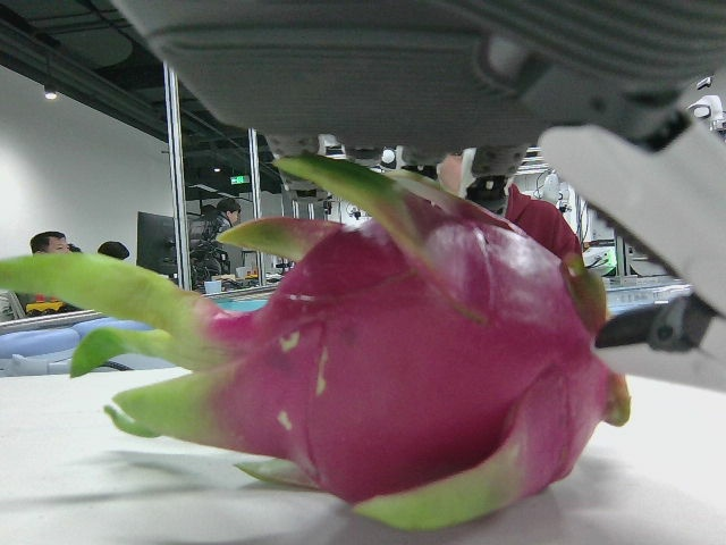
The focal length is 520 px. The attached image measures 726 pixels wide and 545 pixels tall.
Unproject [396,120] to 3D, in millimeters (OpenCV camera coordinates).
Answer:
(6, -27, 96)

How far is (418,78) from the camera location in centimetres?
8.2

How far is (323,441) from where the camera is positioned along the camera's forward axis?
0.128m

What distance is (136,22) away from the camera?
0.243 ft

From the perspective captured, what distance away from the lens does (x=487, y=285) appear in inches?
4.96

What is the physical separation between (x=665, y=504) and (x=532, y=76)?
0.153m

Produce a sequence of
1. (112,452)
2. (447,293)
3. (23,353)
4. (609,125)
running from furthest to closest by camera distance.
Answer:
(23,353)
(112,452)
(447,293)
(609,125)

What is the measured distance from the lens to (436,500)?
13.0 centimetres

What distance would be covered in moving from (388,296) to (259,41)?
6.7 centimetres

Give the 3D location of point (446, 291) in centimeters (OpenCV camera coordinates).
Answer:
(1.9, 0.5, 11.9)

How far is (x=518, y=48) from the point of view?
7.0 cm

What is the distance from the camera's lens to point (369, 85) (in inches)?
3.31

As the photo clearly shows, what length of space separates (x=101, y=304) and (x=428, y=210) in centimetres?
10.6

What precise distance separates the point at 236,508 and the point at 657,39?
0.601ft

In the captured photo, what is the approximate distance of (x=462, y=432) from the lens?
0.417 ft

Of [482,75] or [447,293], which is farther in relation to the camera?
[447,293]

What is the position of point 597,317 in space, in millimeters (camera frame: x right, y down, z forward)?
(63, 13, 143)

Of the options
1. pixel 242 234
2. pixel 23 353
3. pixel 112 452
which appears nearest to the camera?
pixel 242 234

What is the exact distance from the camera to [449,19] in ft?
0.227

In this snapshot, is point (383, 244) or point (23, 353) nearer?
point (383, 244)

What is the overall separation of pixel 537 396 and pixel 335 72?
91 millimetres

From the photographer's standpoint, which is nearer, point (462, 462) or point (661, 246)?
point (661, 246)

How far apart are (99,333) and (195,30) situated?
168 mm
